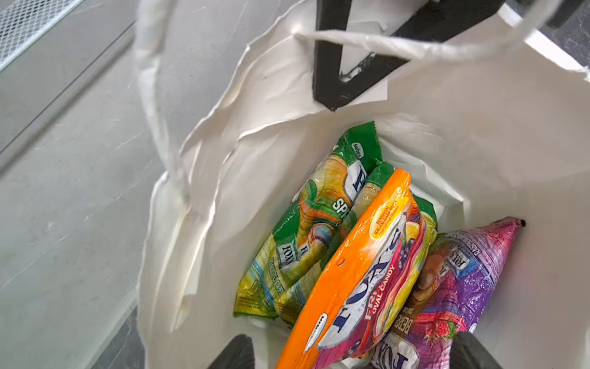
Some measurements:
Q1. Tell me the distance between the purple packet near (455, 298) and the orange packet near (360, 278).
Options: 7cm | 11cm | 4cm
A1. 7cm

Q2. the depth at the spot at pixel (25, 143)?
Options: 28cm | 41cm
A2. 41cm

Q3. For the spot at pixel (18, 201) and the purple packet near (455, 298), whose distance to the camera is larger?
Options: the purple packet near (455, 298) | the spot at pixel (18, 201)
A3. the spot at pixel (18, 201)

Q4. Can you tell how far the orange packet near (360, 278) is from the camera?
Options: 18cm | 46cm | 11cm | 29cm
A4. 18cm

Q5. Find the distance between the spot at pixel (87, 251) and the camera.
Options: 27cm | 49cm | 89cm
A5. 49cm

